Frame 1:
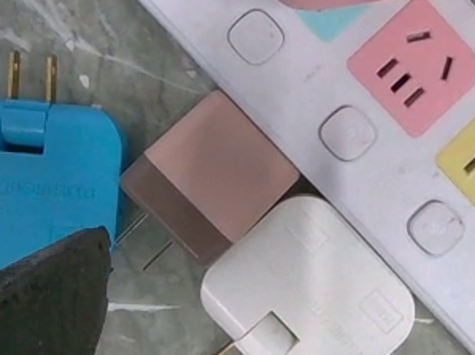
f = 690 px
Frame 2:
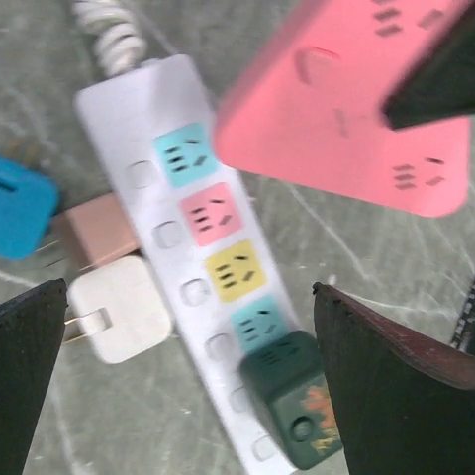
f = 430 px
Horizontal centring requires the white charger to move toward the right.
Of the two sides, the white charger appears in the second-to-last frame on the right.
